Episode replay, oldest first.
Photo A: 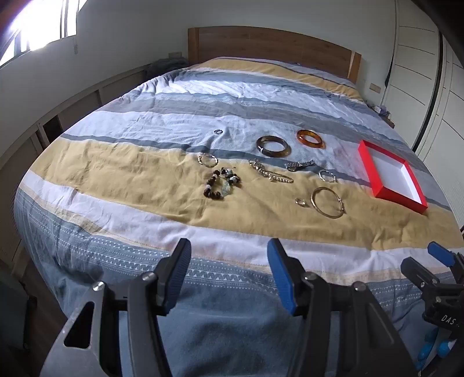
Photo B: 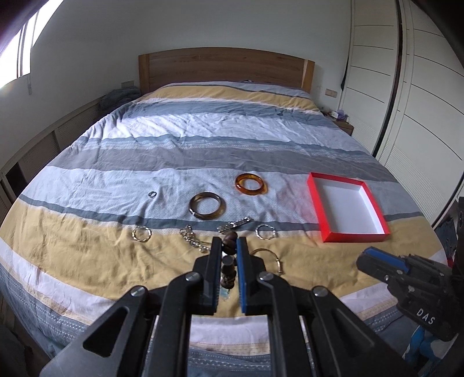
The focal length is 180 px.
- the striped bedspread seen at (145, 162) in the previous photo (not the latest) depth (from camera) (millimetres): 334
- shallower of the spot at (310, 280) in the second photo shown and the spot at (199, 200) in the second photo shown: spot at (310, 280) in the second photo shown
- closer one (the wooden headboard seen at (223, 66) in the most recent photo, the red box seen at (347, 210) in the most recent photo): red box
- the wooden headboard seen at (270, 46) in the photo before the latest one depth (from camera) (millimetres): 1284
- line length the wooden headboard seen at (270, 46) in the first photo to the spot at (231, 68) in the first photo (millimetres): 611
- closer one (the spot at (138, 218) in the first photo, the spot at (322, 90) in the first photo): spot at (138, 218) in the first photo
